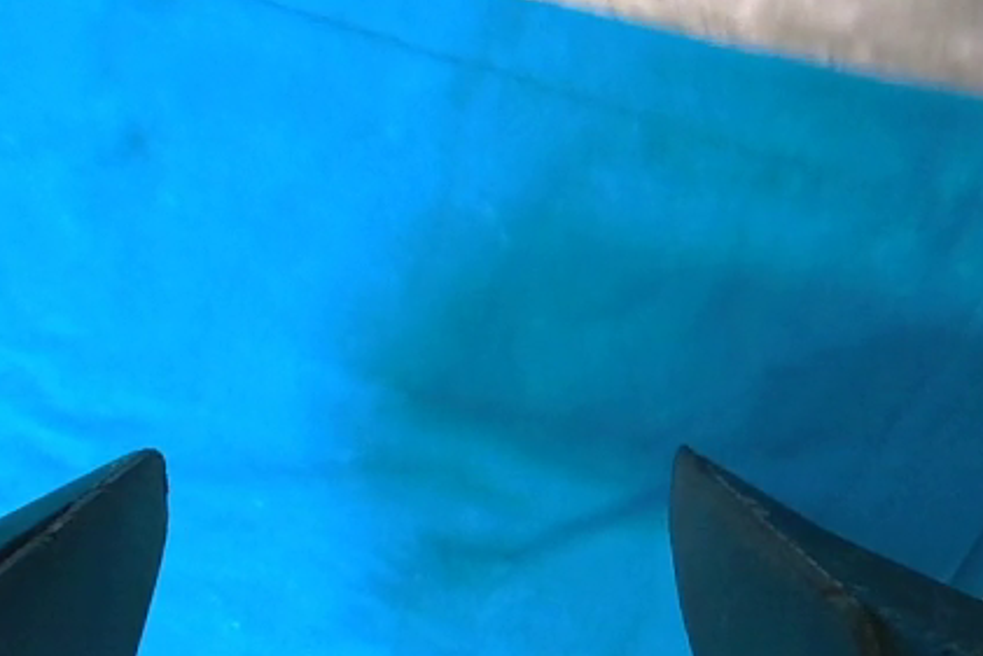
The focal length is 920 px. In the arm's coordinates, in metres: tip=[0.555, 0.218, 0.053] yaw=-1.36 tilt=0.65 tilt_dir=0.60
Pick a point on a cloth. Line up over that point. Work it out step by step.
Cloth: pixel (61, 185)
Spot straight below the gripper: (455, 420)
Gap right in the picture ≈ -0.080 m
Gap up in the picture ≈ 0.042 m
Picture right, in the arm's axes = (cos(yaw), sin(yaw)) = (cos(-1.36), sin(-1.36)) = (0.209, -0.978)
Picture up, in the arm's axes = (-sin(yaw), cos(yaw)) = (0.978, 0.209)
Move = gap right · picture right + gap up · picture up = -0.080 · (0.209, -0.978) + 0.042 · (0.978, 0.209) = (0.024, 0.087) m
Goal = tip + move = (0.555, 0.218) + (0.024, 0.087) = (0.579, 0.305) m
Length of the move = √(0.024² + 0.087²) = 0.090 m
Already lined up (within 0.02 m)? 0.090 ≥ 0.02, so no
